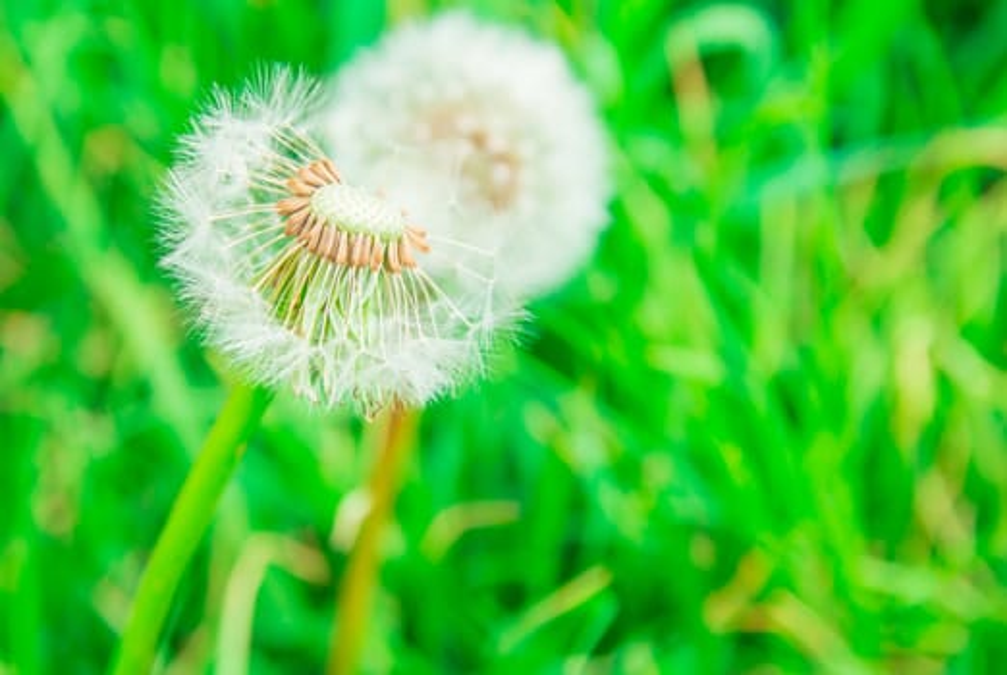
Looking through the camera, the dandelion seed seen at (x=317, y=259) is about 224 mm away.
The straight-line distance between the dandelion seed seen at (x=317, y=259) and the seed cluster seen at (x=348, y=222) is 6 mm.
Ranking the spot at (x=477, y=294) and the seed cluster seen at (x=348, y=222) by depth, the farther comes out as the spot at (x=477, y=294).
